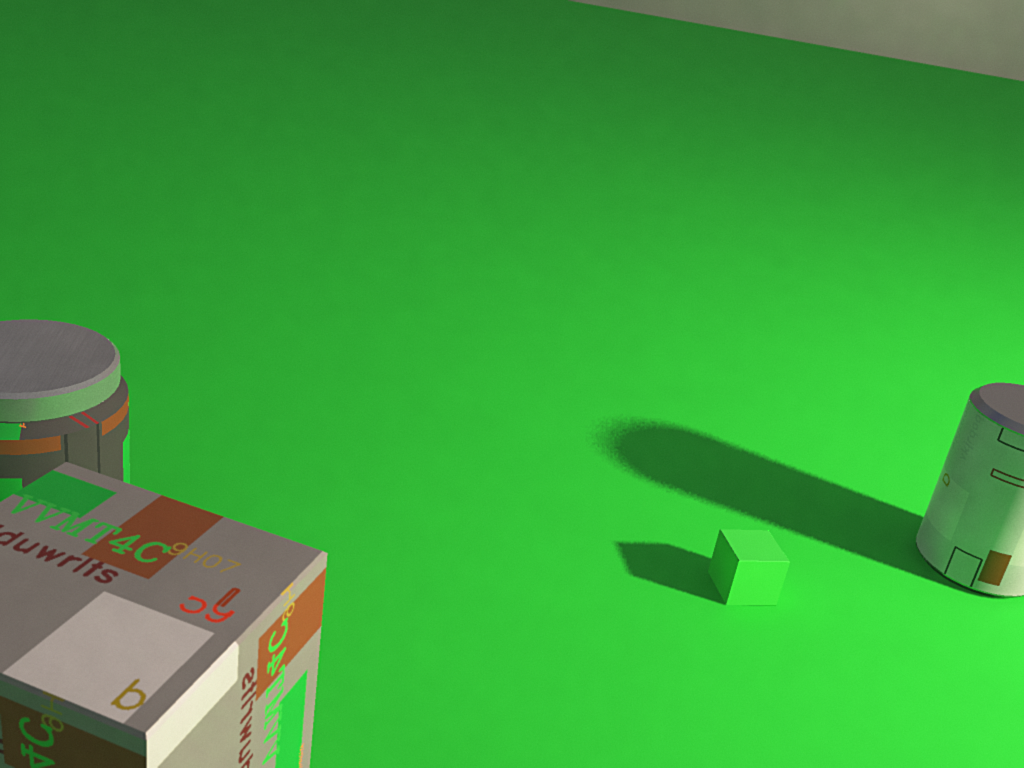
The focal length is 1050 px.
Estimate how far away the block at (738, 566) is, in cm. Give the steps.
Physical span ≈ 4.4 cm
Endpoints: (709, 566), (787, 568)
Span in the image = √((787 − 709)² + (568 − 566)²) = 78 px
Distance = focal length × physical span / span in the image = 1050 × 4.4 / 78 = 59.2 cm
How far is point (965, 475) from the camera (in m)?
0.606
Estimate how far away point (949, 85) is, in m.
2.895
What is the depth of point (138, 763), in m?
0.181
